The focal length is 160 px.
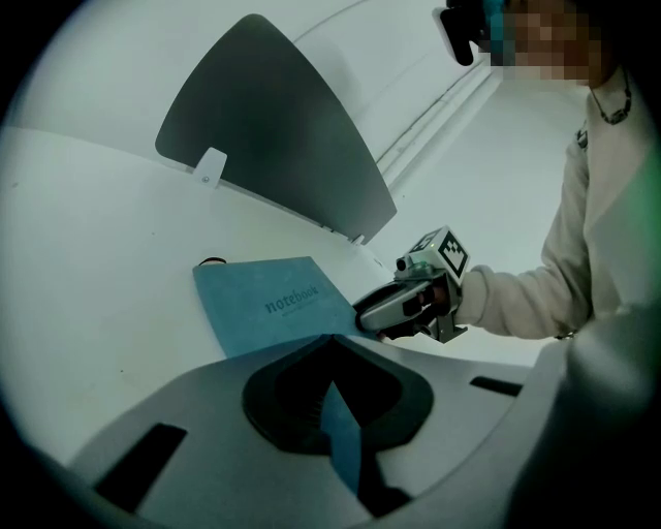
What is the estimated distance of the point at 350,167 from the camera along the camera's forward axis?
0.360 metres

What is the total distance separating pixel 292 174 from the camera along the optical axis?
0.290m

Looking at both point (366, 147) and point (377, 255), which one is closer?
point (366, 147)

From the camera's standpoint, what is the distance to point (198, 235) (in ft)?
0.430

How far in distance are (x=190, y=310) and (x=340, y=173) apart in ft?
1.280

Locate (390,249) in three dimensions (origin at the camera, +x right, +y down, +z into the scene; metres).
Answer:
(0.329, -0.065, 0.843)

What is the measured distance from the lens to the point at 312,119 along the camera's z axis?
22.0 cm

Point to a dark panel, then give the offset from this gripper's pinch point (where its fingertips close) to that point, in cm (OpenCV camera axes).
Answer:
[278,135], offset (-9.9, -26.6, 10.5)

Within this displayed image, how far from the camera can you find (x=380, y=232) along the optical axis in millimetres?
830

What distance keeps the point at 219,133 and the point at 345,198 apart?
1.139 ft

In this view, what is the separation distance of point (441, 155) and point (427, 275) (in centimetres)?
89.2

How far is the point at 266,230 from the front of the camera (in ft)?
0.789

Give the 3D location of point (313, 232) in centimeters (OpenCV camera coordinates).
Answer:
(-5.0, -7.5, 40.7)

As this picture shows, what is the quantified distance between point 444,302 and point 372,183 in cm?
41.1

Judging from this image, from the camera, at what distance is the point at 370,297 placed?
22.1 cm

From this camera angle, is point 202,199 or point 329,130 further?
point 329,130

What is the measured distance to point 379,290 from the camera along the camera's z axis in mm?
226
